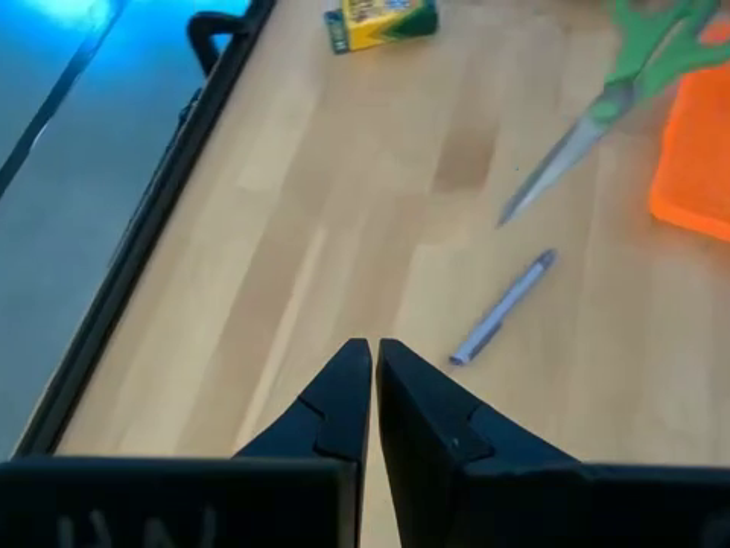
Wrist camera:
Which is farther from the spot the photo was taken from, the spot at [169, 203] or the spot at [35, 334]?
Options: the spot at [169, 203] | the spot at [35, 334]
the spot at [35, 334]

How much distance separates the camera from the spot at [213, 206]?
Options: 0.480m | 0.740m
0.480m

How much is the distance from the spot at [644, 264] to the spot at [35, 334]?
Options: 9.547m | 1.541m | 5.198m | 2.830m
1.541m

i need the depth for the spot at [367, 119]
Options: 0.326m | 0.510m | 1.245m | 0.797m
0.510m

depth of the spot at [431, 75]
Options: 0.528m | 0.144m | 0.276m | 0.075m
0.528m

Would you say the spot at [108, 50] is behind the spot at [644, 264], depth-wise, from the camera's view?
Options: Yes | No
Yes

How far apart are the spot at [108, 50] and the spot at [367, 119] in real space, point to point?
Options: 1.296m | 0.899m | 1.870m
1.870m

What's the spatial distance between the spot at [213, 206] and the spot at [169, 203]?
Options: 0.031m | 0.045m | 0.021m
0.045m

